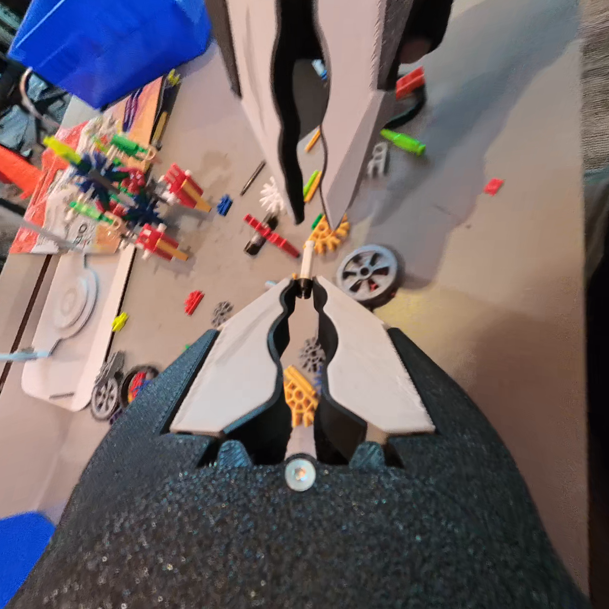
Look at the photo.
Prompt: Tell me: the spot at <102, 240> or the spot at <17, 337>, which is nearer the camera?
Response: The spot at <102, 240>.

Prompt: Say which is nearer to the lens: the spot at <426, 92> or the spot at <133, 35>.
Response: The spot at <426, 92>.

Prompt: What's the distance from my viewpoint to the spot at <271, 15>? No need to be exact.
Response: 10 cm.

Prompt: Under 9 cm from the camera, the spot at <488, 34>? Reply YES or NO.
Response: NO.

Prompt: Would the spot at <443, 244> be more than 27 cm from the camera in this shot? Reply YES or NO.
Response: NO.

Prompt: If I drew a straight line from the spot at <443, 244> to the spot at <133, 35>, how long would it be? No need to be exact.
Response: 45 cm.

